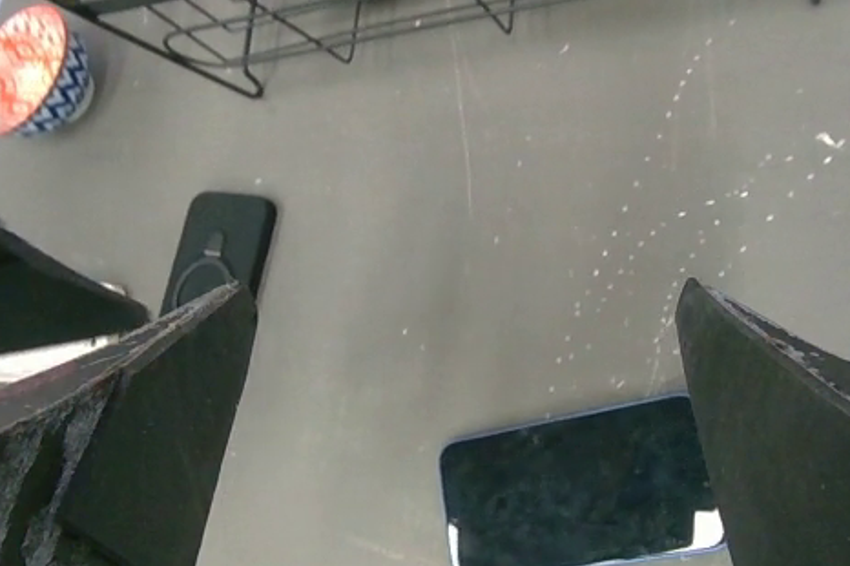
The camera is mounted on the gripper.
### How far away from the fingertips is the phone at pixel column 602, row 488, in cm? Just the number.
24.6

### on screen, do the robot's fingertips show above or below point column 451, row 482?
above

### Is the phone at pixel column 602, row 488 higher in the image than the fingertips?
no

